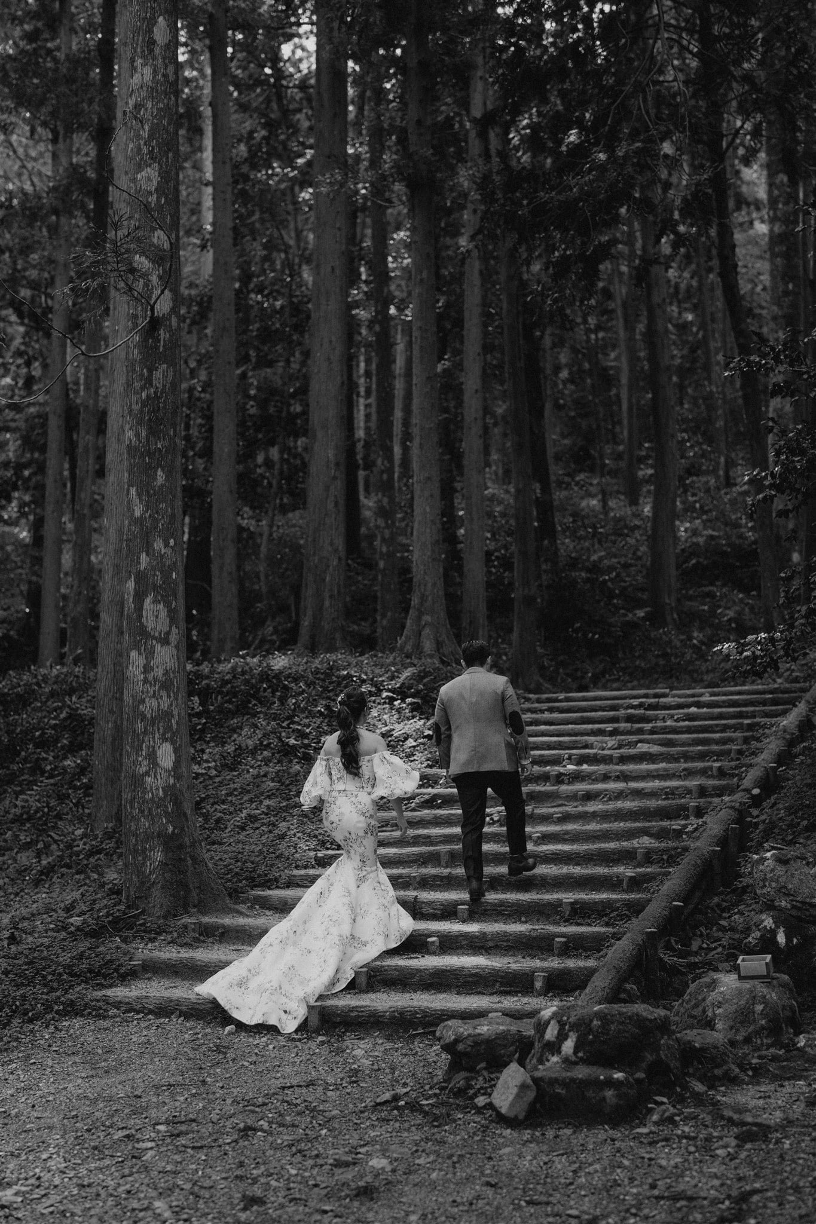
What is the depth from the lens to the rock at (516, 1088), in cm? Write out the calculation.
Edge pixels: (525, 1070), (502, 1116)
Actual span across the line of sight ≈ 22.1 cm
Span in the image = √((525 − 502)² + (1116 − 1070)²) = 51 px
Focal length ≈ 1190 px
Distance = focal length × actual span ÷ span in the image = 1190 × 22.1 ÷ 51 = 515.7 cm
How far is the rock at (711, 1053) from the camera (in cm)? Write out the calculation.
Edge pixels: (675, 1034), (738, 1074)
Actual span across the line of sight ≈ 34.9 cm
Span in the image = √((738 − 675)² + (1074 − 1034)²) = 75 px
Distance = focal length × actual span ÷ span in the image = 1190 × 34.9 ÷ 75 = 553.7 cm
